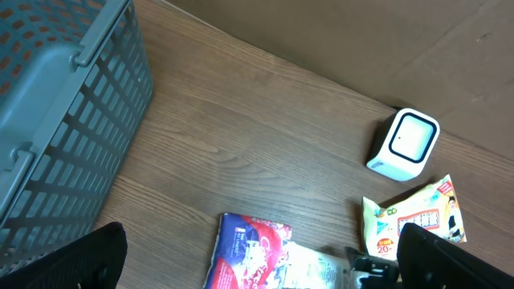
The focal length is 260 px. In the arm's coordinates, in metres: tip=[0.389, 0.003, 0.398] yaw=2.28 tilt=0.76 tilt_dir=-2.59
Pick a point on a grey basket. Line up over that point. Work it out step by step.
Grey basket: at (77, 83)
Where the gripper would land: (223, 227)
Gap right in the picture ≈ -0.154 m
Gap up in the picture ≈ 0.132 m
Picture right, in the arm's axes = (cos(yaw), sin(yaw)) = (cos(2.28), sin(2.28)) = (-0.651, 0.759)
Picture up, in the arm's axes = (-sin(yaw), cos(yaw)) = (-0.759, -0.651)
Move = gap right * picture right + gap up * picture up = -0.154 * (-0.651, 0.759) + 0.132 * (-0.759, -0.651) = (0.000, -0.203) m
Target = tip + move = (0.389, 0.003) + (0.000, -0.203) = (0.389, -0.200) m
Length of the move = sqrt(0.000^2 + (-0.203)^2) = 0.203 m
Lined up before moving (within 0.02 m)? 0.203 >= 0.02, so no
